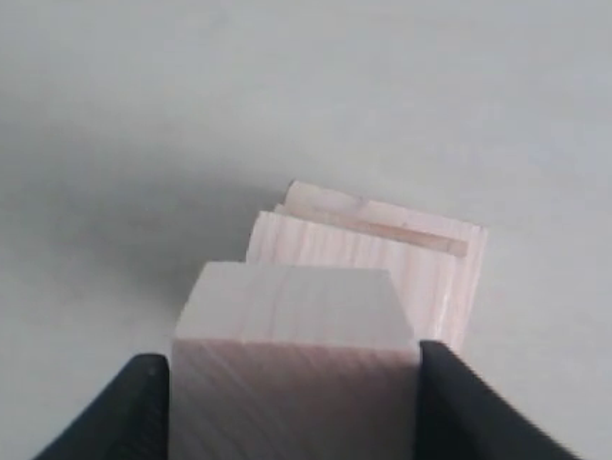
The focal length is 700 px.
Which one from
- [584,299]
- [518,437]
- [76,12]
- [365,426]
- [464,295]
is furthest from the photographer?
[76,12]

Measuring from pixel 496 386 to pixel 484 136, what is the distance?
0.12 meters

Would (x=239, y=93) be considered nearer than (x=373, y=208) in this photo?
No

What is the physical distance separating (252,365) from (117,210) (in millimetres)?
279

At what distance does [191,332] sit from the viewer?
0.360ft

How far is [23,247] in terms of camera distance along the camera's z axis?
374mm

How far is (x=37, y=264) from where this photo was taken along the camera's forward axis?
373 mm

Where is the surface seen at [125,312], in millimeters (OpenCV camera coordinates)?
(-95, 43, 367)

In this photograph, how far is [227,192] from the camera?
365mm

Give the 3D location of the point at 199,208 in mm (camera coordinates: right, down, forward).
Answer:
(-56, -11, 366)

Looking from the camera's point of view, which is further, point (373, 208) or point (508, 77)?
point (508, 77)

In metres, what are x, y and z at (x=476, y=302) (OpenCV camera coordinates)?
(0.083, 0.035, 0.350)

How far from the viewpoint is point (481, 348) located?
1.144 ft

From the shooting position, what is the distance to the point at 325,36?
364mm

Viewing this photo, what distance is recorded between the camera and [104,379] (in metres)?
0.37

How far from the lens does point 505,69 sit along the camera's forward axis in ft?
1.16

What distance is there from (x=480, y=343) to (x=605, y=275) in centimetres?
6.7

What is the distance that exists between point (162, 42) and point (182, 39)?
0.01 m

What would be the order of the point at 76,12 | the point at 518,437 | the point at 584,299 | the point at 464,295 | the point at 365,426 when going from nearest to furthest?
the point at 518,437 < the point at 365,426 < the point at 464,295 < the point at 584,299 < the point at 76,12

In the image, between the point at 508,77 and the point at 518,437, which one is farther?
the point at 508,77

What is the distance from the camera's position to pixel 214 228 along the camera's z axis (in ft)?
1.20

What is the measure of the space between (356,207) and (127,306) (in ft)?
0.50

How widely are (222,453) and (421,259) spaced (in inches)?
3.85
